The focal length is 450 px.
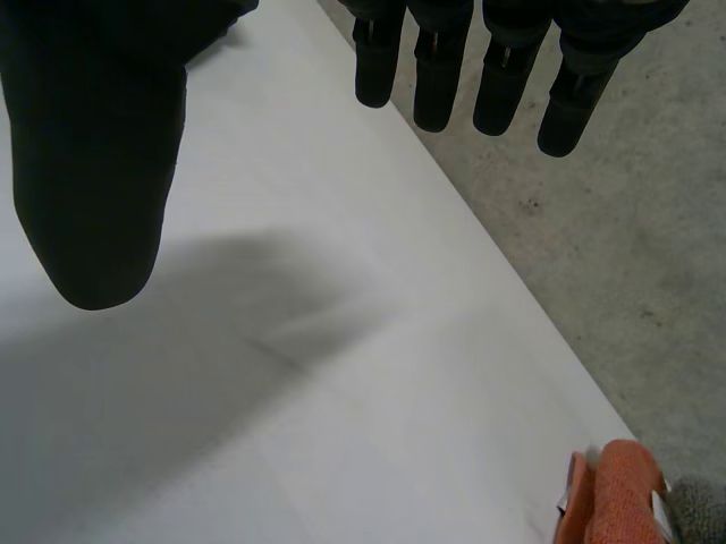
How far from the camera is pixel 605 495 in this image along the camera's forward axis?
305 mm

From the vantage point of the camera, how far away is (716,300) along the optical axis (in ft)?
1.723

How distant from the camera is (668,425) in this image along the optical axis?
574 mm

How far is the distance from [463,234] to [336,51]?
29.0cm

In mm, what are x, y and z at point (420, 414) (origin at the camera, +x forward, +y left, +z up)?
(280, -38, -92)

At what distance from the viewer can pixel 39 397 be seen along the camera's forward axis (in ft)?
0.492

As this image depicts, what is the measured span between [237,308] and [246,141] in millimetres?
137

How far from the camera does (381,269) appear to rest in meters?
0.339

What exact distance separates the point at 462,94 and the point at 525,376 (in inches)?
16.18

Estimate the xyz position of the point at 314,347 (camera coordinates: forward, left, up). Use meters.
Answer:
(0.250, 0.025, -0.044)

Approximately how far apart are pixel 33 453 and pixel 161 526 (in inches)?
1.87

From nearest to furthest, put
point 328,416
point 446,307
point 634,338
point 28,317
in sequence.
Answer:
point 28,317 < point 328,416 < point 446,307 < point 634,338

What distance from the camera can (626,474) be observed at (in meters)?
0.330

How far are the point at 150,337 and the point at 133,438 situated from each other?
0.044 metres

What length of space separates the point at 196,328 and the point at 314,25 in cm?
51.5

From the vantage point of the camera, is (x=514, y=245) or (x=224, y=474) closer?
(x=224, y=474)

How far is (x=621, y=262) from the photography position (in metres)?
0.567

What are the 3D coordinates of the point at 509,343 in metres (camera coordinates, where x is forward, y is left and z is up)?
(0.424, -0.143, -0.072)

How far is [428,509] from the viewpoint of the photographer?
23.8 centimetres

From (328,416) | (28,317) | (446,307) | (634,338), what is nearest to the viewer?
(28,317)

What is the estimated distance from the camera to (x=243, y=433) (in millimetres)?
192

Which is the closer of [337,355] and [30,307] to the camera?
[30,307]
